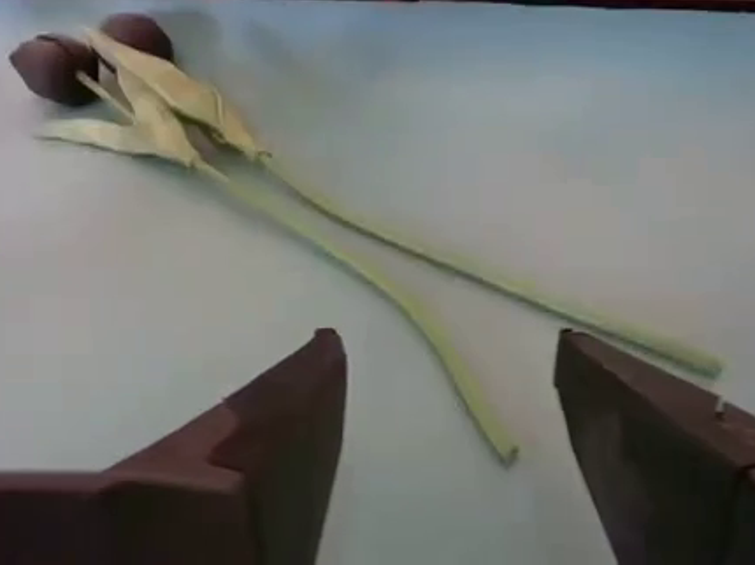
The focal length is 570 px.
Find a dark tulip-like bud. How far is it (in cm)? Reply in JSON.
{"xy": [50, 58], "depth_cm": 28.6}
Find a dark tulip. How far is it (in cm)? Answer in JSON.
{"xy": [130, 28], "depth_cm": 29.2}
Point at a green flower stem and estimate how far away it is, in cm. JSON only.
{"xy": [490, 425], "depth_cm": 13.9}
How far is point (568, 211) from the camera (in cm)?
20.3
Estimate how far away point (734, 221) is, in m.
0.192
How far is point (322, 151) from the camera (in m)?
0.247
